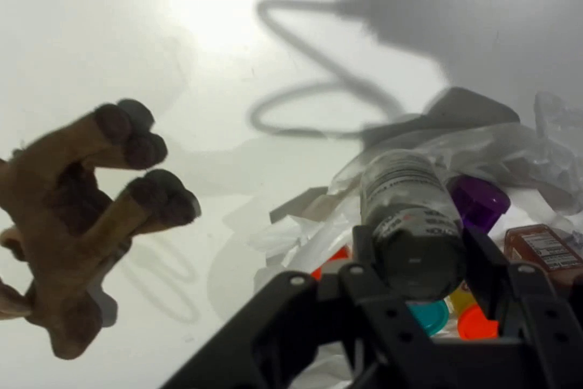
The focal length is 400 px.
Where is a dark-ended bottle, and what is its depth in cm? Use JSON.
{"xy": [408, 208], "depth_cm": 16.1}
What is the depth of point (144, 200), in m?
0.308
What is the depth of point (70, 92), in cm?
30.6
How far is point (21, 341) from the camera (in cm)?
41.2
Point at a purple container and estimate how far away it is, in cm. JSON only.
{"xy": [482, 201], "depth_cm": 32.3}
